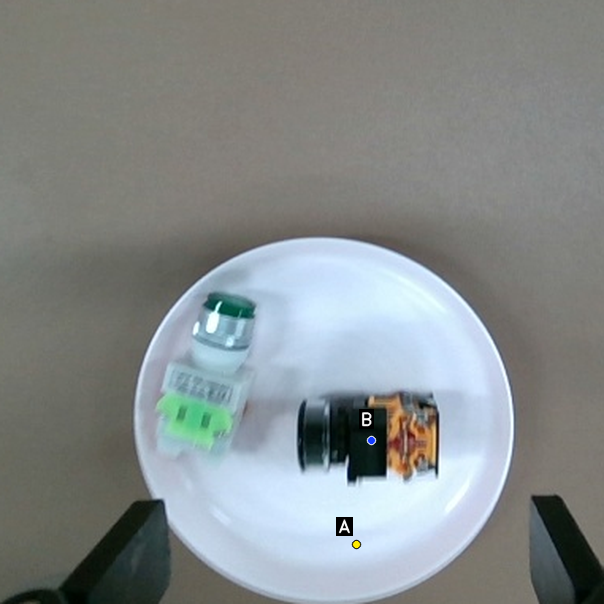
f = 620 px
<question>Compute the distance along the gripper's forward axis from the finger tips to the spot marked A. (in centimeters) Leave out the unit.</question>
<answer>15.0</answer>
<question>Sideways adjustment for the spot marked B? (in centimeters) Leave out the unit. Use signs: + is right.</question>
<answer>+0.4</answer>
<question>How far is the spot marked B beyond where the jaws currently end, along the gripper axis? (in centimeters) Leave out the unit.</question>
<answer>12.1</answer>
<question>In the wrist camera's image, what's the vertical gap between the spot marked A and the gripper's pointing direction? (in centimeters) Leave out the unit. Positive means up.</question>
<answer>-9.6</answer>
